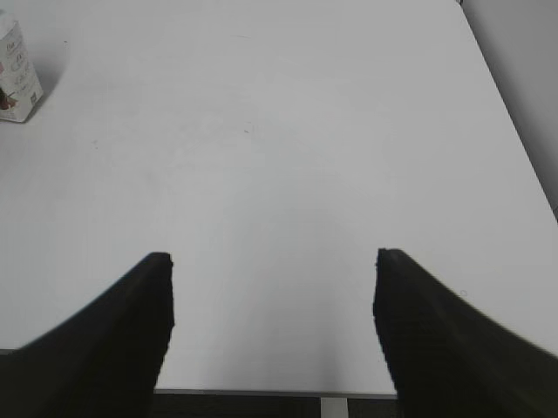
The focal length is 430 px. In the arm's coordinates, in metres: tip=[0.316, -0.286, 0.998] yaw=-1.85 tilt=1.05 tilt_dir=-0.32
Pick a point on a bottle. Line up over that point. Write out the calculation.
Bottle: pixel (17, 73)
Spot straight below the gripper: (248, 416)
Offset right in the image ≈ -0.229 m
Offset up in the image ≈ 0.287 m
Image right, in the arm's axes = (cos(yaw), sin(yaw)) = (cos(-1.85), sin(-1.85)) = (-0.276, -0.961)
Image up, in the arm's axes = (-sin(yaw), cos(yaw)) = (0.961, -0.276)
Move = offset right · image right + offset up · image up = -0.229 · (-0.276, -0.961) + 0.287 · (0.961, -0.276) = (0.339, 0.141) m
Target = tip + move = (0.316, -0.286) + (0.339, 0.141) = (0.655, -0.145) m
Length of the move = √(0.339² + 0.141²) = 0.367 m
Lined up before the move (within 0.02 m)? 0.367 ≥ 0.02, so no
